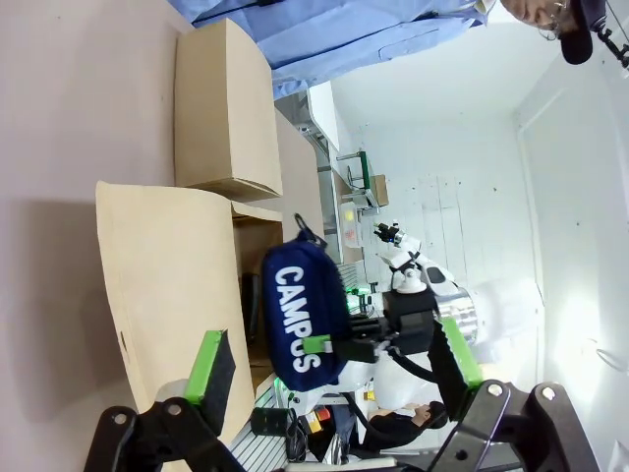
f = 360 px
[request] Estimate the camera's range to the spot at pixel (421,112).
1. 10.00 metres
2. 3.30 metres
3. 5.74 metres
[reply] 2. 3.30 metres
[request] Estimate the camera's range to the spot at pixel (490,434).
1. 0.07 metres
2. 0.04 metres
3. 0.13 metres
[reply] 1. 0.07 metres
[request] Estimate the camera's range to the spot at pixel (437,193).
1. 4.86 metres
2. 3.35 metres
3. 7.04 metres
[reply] 2. 3.35 metres
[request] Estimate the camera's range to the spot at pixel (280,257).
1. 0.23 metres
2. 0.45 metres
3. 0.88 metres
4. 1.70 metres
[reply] 2. 0.45 metres
